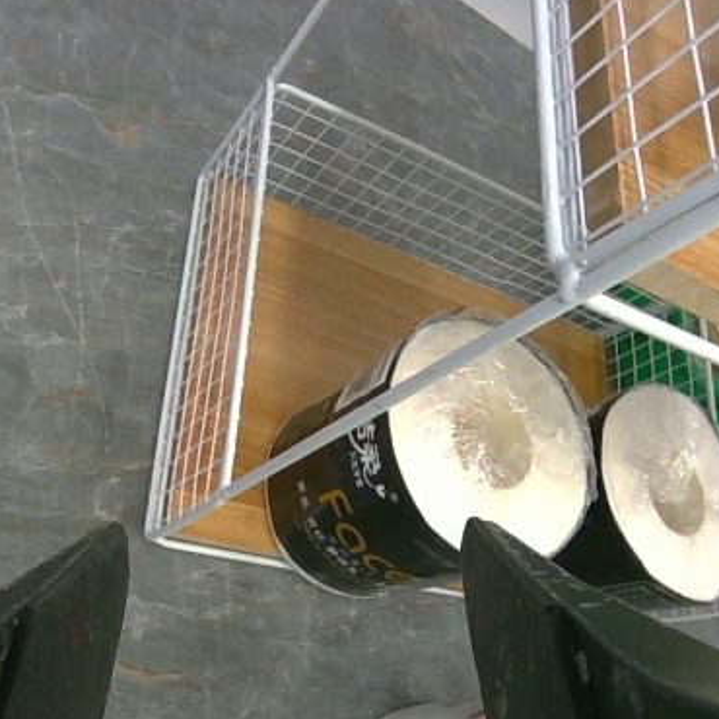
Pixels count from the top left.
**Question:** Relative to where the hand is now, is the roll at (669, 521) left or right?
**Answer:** right

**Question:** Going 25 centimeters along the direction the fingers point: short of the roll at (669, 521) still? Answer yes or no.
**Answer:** No

